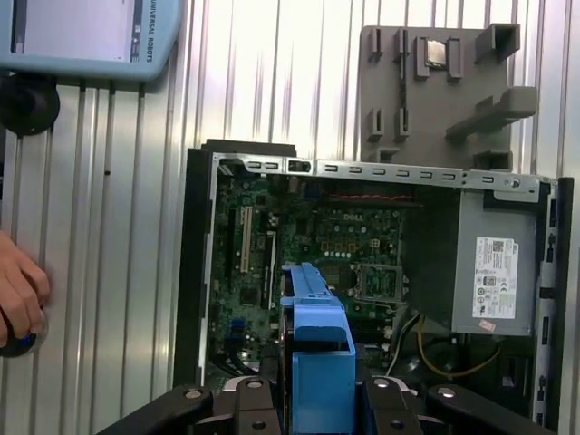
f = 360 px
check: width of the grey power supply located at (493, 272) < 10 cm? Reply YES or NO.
NO.
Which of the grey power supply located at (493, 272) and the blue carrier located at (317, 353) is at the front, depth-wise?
blue carrier
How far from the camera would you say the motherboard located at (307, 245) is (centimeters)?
48.2
